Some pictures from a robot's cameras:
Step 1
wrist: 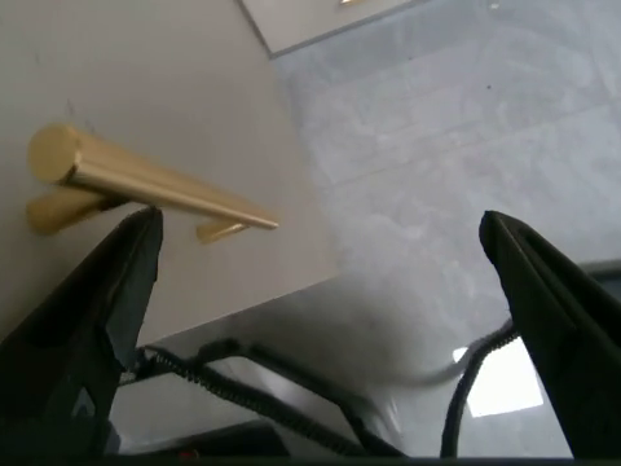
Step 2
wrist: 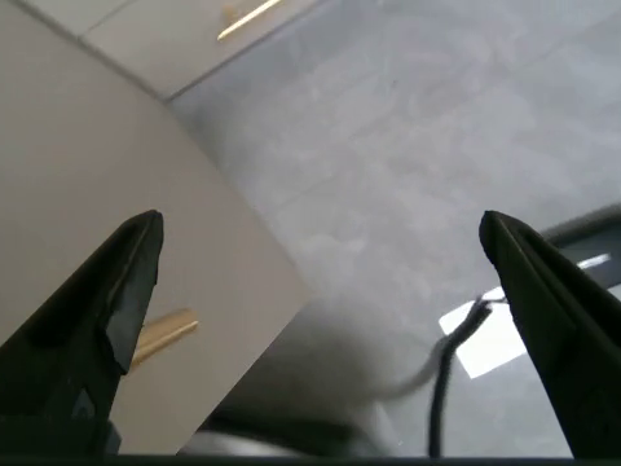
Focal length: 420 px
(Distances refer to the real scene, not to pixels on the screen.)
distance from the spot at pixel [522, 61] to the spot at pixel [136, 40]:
61.8 centimeters
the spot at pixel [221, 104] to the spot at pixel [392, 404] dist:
63.1 centimeters
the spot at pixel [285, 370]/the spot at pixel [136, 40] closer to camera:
the spot at pixel [136, 40]
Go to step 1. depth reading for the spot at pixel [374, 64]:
82.2 centimeters
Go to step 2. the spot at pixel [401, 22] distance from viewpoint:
76.0 centimeters
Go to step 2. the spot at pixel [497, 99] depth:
73.8 centimeters
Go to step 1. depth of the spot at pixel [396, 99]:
81.0 centimeters
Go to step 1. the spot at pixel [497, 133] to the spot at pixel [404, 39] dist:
25.0 centimeters
